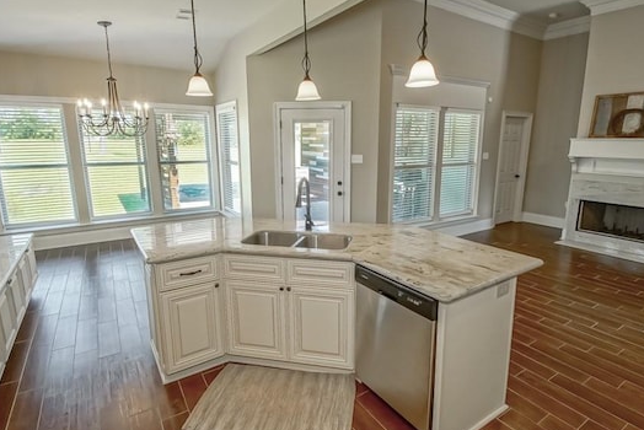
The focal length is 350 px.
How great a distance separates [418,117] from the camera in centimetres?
487

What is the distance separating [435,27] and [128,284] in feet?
16.3

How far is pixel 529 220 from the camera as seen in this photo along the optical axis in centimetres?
647

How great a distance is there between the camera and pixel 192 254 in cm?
229

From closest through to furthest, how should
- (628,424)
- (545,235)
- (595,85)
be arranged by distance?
(628,424) < (595,85) < (545,235)

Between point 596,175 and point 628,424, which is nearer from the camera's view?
point 628,424

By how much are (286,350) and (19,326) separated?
7.97 feet

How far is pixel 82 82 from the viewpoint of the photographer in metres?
5.18

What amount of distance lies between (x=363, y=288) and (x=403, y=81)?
130 inches

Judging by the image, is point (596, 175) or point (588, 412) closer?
point (588, 412)

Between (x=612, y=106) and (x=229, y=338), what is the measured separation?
5.67 metres

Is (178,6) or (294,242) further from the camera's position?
(178,6)

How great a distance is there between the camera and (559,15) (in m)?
5.23

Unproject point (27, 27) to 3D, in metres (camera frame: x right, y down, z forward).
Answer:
(-3.22, -2.07, 3.97)

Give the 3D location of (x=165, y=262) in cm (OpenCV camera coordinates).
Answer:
(-95, 29, 224)

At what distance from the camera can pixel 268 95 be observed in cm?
465

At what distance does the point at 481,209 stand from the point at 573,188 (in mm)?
1372

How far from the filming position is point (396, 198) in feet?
16.1

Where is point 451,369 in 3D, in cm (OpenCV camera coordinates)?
(65, 77, 175)

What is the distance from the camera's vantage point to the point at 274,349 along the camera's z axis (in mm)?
2490

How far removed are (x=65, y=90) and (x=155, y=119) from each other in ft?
3.84

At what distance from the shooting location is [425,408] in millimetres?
1835

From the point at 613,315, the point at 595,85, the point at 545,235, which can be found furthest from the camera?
the point at 545,235
